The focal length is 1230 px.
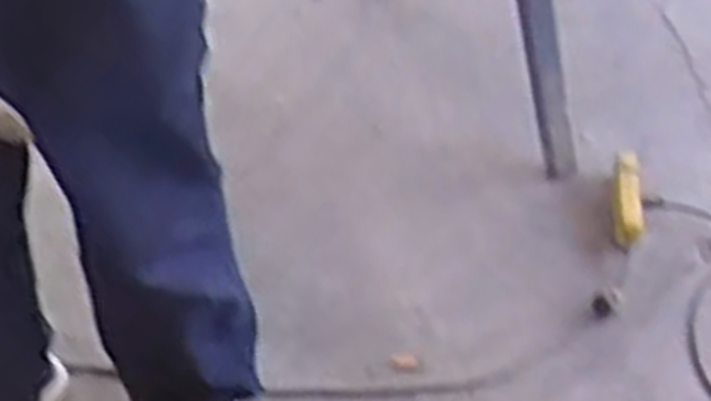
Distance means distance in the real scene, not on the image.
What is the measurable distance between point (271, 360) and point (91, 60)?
2.435 ft

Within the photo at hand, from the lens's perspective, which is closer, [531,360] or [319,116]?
[531,360]

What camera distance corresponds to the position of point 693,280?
175.0cm

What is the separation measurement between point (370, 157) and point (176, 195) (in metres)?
0.71

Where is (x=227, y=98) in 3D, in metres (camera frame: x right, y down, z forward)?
(-0.193, -0.155, 1.894)

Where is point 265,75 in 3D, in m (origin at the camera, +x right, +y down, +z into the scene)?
(-0.139, -0.192, 1.923)

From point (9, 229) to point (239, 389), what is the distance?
31.9cm

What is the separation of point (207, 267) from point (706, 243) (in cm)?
84.1

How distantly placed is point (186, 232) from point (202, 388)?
26.4 cm

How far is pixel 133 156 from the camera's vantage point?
1.08m

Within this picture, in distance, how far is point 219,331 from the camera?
134.8 centimetres

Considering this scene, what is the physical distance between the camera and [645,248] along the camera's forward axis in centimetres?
177.4

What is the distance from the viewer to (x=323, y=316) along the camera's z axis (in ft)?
5.52

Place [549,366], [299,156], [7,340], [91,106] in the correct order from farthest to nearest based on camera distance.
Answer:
[299,156] → [549,366] → [7,340] → [91,106]

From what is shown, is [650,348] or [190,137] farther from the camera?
[650,348]

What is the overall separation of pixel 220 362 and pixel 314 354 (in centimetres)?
27.9

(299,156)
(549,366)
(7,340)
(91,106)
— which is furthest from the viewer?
(299,156)

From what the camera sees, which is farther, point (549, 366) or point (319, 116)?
point (319, 116)

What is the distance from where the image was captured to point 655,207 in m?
1.83

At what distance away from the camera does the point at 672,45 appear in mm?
2027

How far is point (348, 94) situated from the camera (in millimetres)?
1920

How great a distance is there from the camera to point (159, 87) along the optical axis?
101.7cm

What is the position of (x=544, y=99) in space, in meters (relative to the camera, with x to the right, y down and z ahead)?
(0.293, -0.156, 1.898)
